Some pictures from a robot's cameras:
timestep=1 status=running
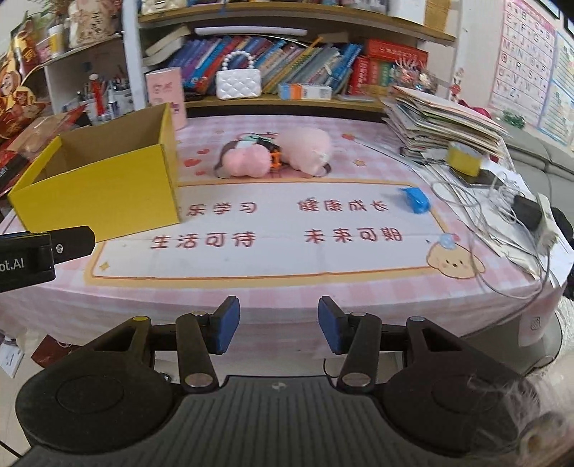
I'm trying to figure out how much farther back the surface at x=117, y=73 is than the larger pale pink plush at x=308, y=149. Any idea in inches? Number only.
12.7
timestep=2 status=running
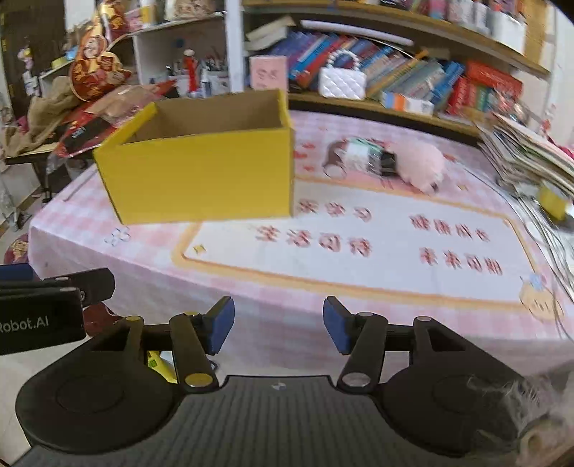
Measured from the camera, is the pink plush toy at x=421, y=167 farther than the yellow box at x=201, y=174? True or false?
True.
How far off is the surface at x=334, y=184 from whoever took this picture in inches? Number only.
15.9
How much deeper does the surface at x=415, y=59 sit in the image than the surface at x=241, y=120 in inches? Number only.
4.1
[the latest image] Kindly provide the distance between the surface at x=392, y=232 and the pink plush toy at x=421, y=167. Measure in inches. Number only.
5.2
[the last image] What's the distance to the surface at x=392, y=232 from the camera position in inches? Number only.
12.8
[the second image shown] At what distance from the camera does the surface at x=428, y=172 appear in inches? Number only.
14.0
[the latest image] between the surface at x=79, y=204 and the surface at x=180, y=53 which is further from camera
surface at x=180, y=53
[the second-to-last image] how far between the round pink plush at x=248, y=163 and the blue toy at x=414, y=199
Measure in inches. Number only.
10.6
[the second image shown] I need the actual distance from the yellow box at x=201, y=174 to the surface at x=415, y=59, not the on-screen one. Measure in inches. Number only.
27.2
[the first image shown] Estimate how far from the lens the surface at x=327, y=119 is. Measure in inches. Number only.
27.0
